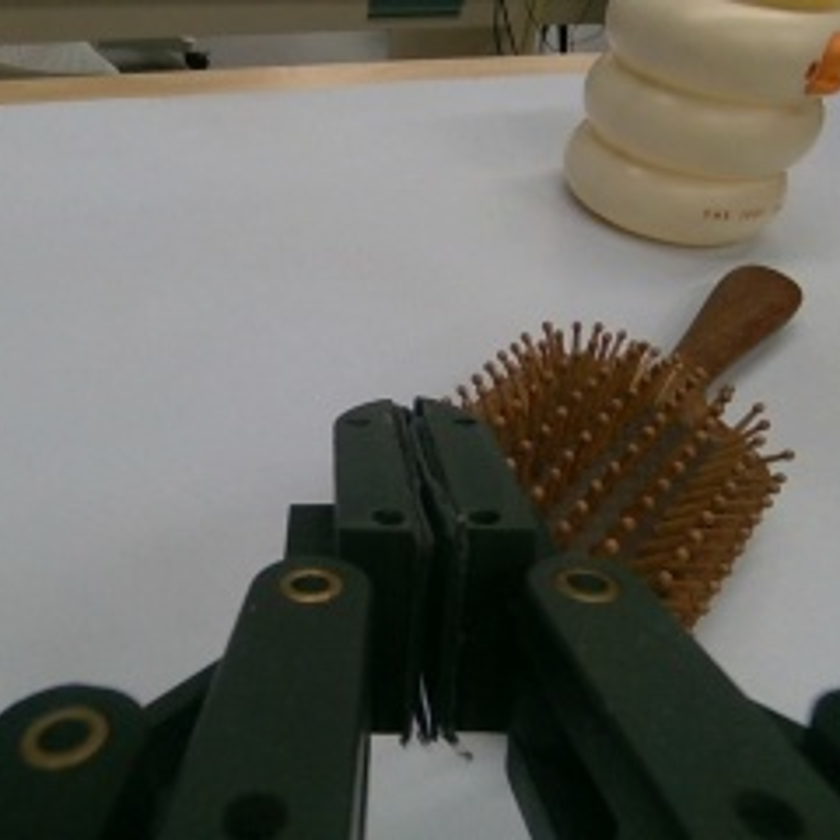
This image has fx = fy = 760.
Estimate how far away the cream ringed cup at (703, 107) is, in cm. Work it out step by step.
Actual size ~ 9.8 cm
Endpoints: (590, 76), (816, 139)
Size in the image = sqrt((816 - 590)**2 + (139 - 76)**2) = 235 px
Distance from the camera = focal length * actual size / size in the image = 760 * 9.8 / 235 = 31.7 cm
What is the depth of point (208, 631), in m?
0.185
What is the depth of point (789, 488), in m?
0.241
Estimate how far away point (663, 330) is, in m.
0.299
